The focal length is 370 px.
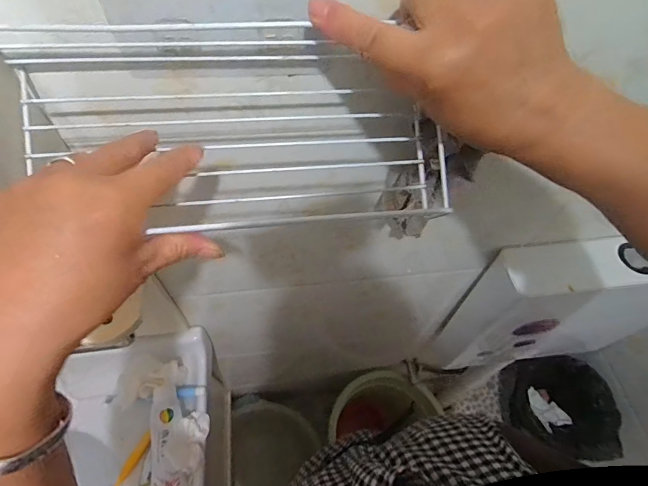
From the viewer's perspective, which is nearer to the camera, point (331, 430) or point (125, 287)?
point (125, 287)

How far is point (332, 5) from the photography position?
214mm

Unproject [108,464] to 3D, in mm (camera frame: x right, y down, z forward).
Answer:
(-356, 366, 617)

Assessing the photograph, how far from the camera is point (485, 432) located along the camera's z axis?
32.0cm

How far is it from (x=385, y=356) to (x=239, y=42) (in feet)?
3.140

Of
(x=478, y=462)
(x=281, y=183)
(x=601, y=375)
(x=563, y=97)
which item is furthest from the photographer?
(x=601, y=375)

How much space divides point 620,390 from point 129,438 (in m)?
1.276

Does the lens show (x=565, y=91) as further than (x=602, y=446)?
No

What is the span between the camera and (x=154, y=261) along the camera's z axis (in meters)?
0.214

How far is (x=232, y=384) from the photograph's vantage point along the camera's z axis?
107.9cm

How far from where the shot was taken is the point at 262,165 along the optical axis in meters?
0.355

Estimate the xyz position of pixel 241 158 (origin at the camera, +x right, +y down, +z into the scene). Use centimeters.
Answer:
(-7.7, -7.9, 34.8)

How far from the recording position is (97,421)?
0.615 m

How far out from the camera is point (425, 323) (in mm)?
781

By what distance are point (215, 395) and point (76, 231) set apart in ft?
3.055

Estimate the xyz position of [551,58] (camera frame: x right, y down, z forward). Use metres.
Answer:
(0.118, -0.096, 0.194)

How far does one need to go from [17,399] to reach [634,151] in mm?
326

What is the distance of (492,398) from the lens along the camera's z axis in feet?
4.259

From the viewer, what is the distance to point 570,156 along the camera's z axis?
0.212 meters

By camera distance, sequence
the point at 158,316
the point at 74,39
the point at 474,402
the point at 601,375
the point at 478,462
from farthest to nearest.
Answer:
1. the point at 474,402
2. the point at 601,375
3. the point at 158,316
4. the point at 478,462
5. the point at 74,39

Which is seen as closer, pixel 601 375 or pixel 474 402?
pixel 601 375

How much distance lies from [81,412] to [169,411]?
0.509 feet

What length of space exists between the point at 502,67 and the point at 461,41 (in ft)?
0.083
